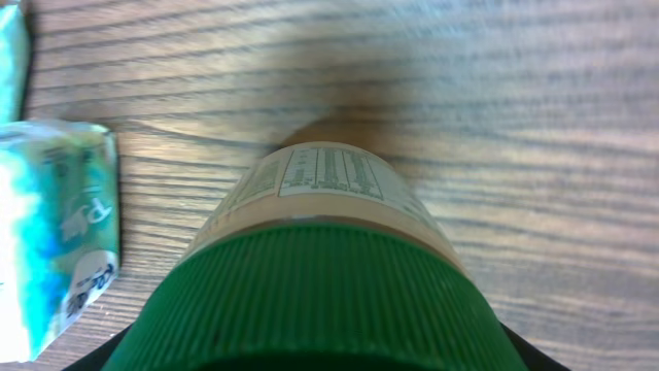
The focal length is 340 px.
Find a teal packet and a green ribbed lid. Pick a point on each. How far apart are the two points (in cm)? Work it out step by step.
Teal packet: pixel (58, 154), depth: about 10.8 cm
Green ribbed lid: pixel (307, 295), depth: about 4.6 cm
Offset in the image plane: about 8.9 cm
Depth offset = 10.8 - 4.6 = 6.2 cm
Total distance = sqrt(offset in the image plane^2 + depth offset^2) = sqrt(8.9^2 + 6.2^2) = 10.8 cm
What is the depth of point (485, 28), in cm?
11.1
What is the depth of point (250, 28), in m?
0.119
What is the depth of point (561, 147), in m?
0.119
